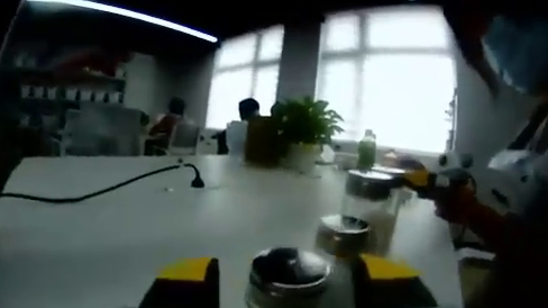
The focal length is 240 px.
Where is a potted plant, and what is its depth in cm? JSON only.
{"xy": [306, 121], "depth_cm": 111.5}
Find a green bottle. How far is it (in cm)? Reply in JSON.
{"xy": [367, 146], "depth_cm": 79.8}
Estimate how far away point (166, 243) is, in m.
0.268
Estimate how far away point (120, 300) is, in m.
0.138
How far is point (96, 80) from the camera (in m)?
3.363
